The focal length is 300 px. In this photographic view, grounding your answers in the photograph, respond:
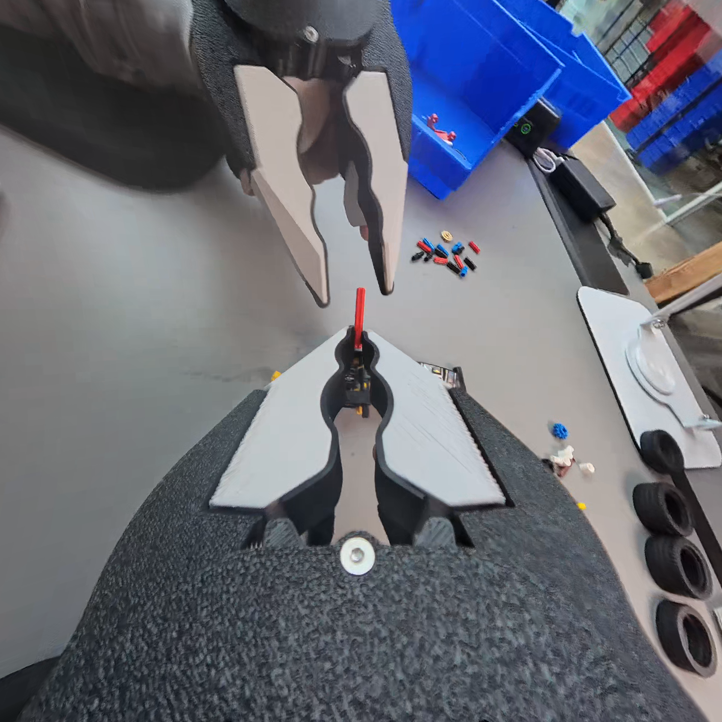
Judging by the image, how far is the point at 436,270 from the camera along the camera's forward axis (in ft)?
0.991

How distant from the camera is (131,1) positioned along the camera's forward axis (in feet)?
0.585

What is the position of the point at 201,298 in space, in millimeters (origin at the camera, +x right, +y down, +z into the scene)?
(-105, -41, 199)

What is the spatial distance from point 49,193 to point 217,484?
0.792 ft

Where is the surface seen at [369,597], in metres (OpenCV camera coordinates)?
(0.001, 0.037, 0.047)

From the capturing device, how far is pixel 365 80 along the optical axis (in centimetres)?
14.3

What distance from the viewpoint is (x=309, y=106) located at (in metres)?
0.164

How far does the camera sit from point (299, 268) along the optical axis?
14.8 cm

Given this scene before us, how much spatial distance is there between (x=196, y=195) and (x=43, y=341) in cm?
14.2

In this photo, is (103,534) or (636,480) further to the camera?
(636,480)

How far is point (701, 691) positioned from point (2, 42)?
66.6cm

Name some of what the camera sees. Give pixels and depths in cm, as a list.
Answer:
- red axle (359, 308): 14.5 cm
- assembly (357, 387): 17.0 cm

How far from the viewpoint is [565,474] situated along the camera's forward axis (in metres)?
0.257

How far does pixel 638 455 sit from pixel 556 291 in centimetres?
19.8

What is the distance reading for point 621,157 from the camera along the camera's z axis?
11.010ft

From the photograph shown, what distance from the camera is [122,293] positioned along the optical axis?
0.182 m

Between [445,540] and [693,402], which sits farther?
[693,402]

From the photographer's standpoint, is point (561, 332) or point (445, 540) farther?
point (561, 332)
